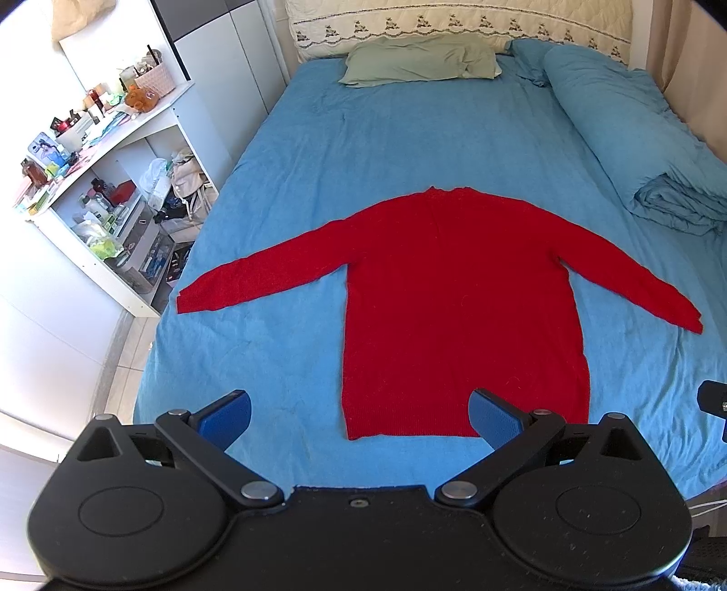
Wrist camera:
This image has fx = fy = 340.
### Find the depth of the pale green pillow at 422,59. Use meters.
1.062 meters.

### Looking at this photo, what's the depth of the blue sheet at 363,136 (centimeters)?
94.6 centimeters.

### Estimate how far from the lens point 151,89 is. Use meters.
0.768 meters.

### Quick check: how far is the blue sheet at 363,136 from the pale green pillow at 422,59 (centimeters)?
55.2 centimeters.

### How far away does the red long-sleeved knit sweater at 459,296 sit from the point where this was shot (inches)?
23.8 inches.

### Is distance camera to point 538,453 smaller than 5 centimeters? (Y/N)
N.

